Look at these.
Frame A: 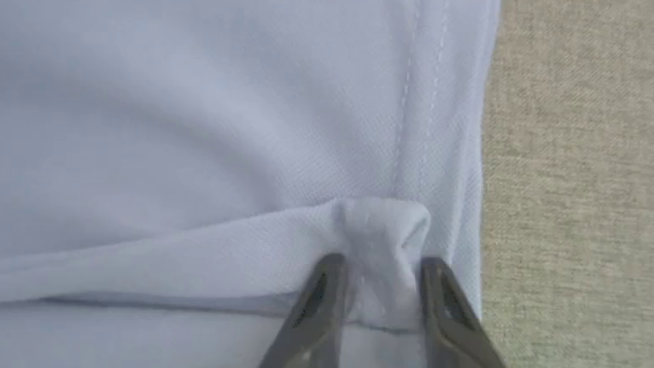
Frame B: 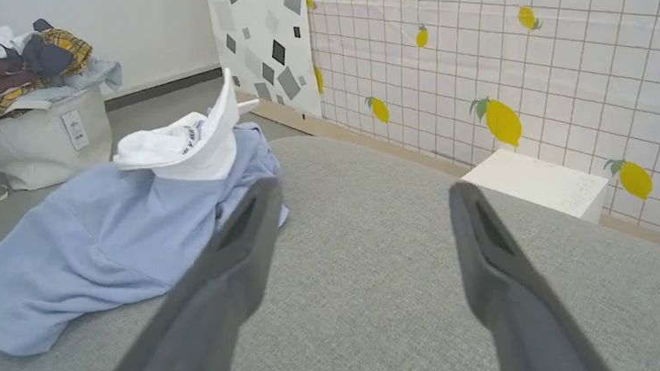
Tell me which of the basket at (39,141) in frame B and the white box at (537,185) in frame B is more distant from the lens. The basket
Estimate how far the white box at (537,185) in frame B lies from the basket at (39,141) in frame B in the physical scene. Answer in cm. 130.5 cm
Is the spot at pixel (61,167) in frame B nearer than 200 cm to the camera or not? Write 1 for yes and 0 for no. 1
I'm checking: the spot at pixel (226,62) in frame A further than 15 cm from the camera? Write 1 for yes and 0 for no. 0
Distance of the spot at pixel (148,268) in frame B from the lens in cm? 31.8 cm
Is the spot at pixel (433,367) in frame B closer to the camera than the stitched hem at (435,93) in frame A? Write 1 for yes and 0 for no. 0
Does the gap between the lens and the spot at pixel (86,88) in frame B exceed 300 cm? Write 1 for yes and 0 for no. 0
